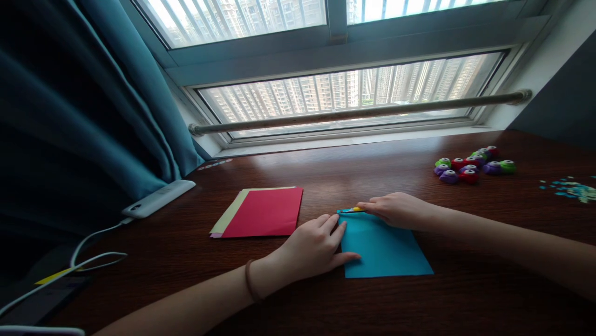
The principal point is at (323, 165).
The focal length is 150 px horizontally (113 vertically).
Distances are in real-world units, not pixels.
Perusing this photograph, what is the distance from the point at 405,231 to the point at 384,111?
46.5 centimetres

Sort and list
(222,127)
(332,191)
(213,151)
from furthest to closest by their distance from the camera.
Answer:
(213,151), (222,127), (332,191)

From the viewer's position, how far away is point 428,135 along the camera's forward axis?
2.025ft

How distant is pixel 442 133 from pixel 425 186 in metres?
0.457

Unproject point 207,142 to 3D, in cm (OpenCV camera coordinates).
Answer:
(-49.6, -13.3, 62.2)

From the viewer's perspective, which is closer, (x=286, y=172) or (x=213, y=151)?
(x=286, y=172)

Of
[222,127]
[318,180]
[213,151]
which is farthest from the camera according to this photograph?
[213,151]

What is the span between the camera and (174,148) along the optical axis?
441 mm

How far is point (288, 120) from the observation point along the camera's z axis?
0.522 metres

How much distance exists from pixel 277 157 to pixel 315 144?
179 mm

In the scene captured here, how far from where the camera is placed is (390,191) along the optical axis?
34.4cm

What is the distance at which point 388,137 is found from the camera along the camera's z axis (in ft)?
2.111

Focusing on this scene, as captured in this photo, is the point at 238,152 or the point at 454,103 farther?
the point at 238,152

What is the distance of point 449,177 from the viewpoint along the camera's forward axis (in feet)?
1.105

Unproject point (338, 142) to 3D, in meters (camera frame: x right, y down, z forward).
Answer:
(0.069, -0.137, 0.641)

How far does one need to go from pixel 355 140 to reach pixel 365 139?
46 millimetres

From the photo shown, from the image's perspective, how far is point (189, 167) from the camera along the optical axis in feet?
1.719

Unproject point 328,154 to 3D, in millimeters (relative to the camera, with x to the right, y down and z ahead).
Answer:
(21, -56, 559)

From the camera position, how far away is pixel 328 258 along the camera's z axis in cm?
20.3

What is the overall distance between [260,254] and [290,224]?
0.252ft

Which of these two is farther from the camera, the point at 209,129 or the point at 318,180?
the point at 209,129

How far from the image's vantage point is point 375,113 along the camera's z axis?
1.640ft

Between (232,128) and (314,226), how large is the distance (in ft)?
1.795
